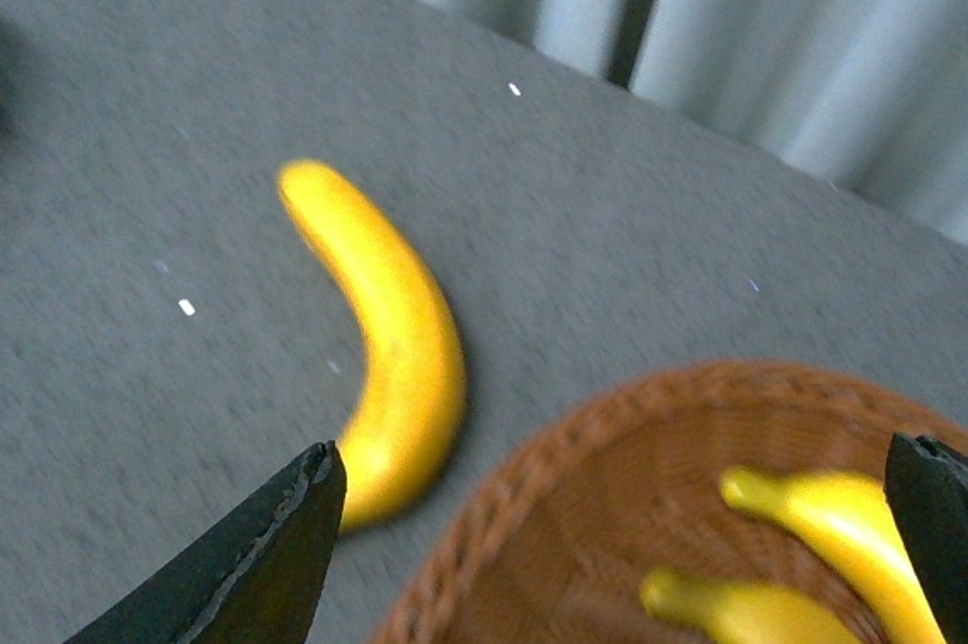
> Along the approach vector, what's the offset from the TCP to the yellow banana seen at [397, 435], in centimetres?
Approximately 12 cm
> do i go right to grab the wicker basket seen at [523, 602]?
No
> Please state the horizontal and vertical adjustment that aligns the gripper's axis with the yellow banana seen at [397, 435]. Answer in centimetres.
Left by 6 cm, down by 10 cm
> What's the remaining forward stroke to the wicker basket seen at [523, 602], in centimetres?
Approximately 7 cm
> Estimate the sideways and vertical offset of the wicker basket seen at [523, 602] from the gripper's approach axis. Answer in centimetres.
Left by 1 cm, down by 14 cm
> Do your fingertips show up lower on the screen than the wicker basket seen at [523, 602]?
No
